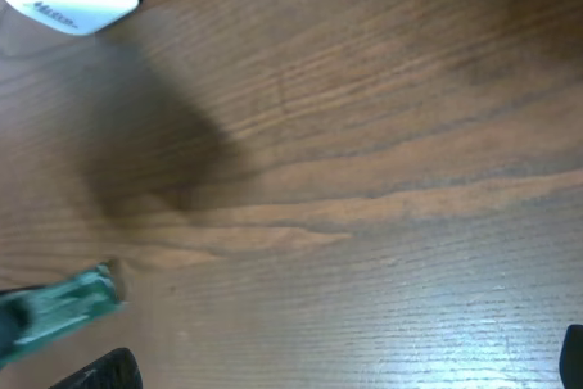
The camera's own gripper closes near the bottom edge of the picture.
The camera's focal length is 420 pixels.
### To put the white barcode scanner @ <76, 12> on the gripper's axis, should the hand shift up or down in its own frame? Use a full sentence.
In the gripper's own frame, the vertical direction toward the white barcode scanner @ <76, 12> is up.

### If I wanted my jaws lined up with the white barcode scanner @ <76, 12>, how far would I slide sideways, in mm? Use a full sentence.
The lateral shift required before the jaws line up with the white barcode scanner @ <76, 12> is 199 millimeters to the left.

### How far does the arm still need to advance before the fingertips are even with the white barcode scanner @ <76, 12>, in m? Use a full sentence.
In the gripper's forward direction, the gap from the tips to the white barcode scanner @ <76, 12> measures 0.276 meters.

